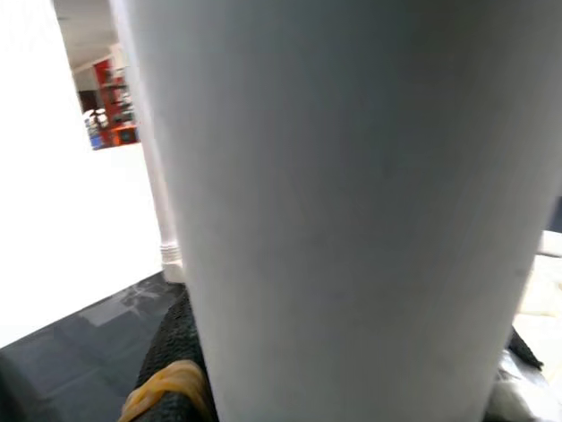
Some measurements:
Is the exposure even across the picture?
No, the left side is blown out to bright white while the middle is a much duller grey.
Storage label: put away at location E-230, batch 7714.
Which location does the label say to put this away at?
It should be put away at location E-230.
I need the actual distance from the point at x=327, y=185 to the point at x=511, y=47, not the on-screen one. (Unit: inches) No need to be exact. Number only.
1
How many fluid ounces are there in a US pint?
There are 16 US fluid ounces in a US pint.
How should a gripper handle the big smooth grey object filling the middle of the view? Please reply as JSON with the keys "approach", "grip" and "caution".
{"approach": "Back up first to see the whole object, then come in slowly from the side", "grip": "Use gentle, even pressure on opposite sides, since the surface looks smooth and may slip", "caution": "Its contents and weight can't be seen, so keep it upright and test the hold before lifting"}
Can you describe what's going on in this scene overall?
A large, smooth grey object that narrows toward the bottom fills most of the view, very close to the camera. At the lower left there is a dark textured piece with a yellowish band around it, above a dark floor. Behind, on the left, are a bright white area and a red shelf-like area holding assorted items.
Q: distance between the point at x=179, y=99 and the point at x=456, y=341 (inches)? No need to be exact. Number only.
2
